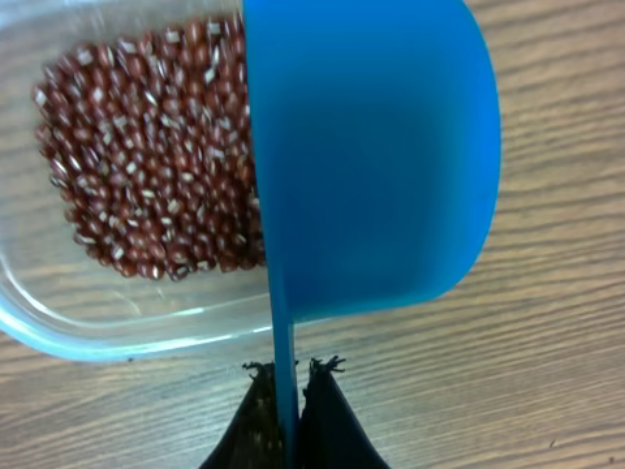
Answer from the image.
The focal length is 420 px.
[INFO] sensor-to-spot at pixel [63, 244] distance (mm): 193
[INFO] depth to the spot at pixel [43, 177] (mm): 185
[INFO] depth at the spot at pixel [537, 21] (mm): 190
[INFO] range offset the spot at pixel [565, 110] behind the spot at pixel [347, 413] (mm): 133
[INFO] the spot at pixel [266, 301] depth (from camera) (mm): 211
